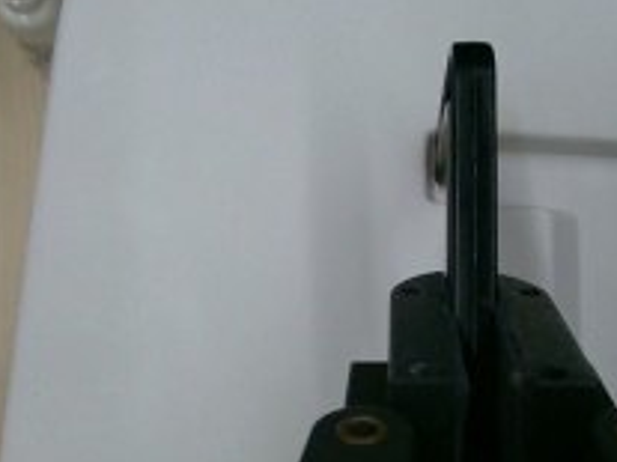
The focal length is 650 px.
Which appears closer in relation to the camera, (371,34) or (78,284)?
(78,284)

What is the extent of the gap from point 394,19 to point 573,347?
0.093 meters

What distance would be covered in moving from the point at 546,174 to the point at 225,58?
72 mm

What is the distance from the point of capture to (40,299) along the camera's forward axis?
119 millimetres

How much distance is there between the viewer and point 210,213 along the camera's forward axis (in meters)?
0.129

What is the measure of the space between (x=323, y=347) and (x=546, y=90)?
0.239ft

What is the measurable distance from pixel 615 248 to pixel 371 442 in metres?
0.084

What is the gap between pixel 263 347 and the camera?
119 millimetres

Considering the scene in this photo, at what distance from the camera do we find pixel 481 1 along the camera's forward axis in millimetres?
146

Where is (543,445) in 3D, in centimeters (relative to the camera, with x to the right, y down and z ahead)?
(2.7, 2.4, 6.9)

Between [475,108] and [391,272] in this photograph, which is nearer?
[475,108]

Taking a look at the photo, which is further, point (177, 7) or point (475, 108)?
point (177, 7)

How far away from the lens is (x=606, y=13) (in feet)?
0.465

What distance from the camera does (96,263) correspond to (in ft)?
0.402

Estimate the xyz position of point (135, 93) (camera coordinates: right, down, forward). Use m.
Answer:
(-0.034, -0.027, 0.137)

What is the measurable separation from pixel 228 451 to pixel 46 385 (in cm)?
3.2

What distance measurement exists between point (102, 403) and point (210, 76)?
0.226 feet

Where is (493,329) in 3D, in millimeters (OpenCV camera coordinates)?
(27, 14, 90)

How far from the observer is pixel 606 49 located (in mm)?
138

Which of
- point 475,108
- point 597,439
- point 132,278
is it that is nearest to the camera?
point 597,439

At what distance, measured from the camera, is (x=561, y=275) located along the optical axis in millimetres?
124

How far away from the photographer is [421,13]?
14.6cm

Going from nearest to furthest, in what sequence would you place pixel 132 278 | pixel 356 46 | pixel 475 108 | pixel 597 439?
pixel 597 439, pixel 475 108, pixel 132 278, pixel 356 46
